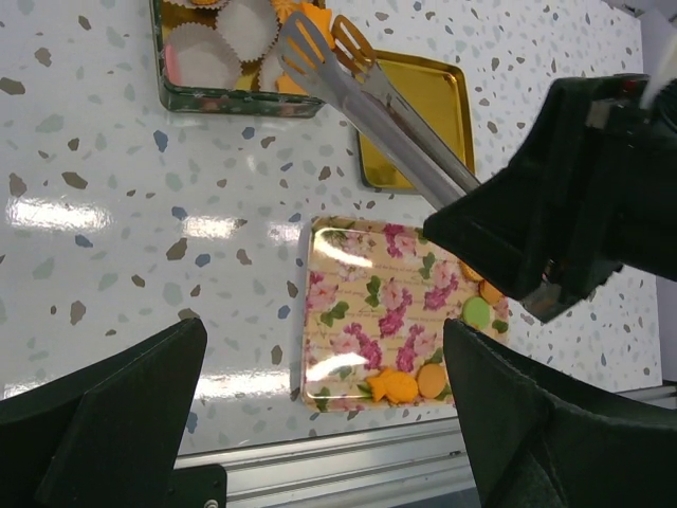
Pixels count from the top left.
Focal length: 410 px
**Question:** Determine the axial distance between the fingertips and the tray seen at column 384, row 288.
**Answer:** 22.2 centimetres.

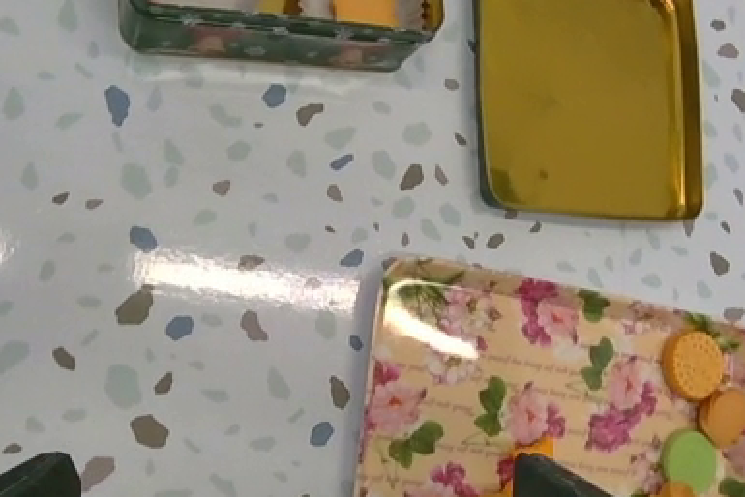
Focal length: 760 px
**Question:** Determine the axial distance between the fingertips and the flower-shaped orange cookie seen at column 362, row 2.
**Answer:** 35.5 centimetres.

